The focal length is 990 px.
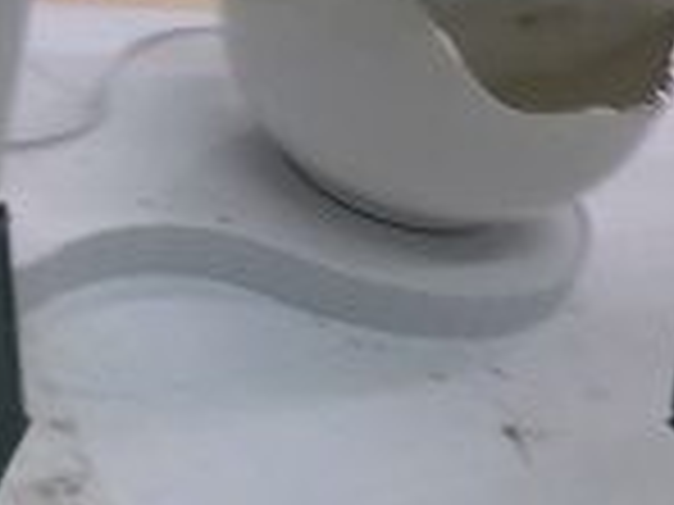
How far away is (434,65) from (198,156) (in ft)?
0.278

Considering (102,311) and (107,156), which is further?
(107,156)

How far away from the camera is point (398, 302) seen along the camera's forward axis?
0.273 meters

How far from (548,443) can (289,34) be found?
4.95 inches

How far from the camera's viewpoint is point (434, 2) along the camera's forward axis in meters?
0.240

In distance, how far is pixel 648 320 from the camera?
13.10 inches

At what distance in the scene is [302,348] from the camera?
257mm

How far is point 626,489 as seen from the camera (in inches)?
10.02

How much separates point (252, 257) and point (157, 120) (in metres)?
0.067

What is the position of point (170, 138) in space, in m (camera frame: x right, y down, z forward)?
(-0.051, -0.035, 0.298)

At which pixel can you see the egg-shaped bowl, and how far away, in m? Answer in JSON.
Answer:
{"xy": [416, 93], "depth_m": 0.249}

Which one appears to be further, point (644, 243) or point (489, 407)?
point (644, 243)

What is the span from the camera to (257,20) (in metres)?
0.267

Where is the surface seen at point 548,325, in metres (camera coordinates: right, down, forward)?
(0.064, 0.022, 0.309)

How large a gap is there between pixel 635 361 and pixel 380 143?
0.111 meters

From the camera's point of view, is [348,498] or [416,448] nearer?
[348,498]

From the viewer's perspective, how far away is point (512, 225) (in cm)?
32.5

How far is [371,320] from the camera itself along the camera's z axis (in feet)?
0.897
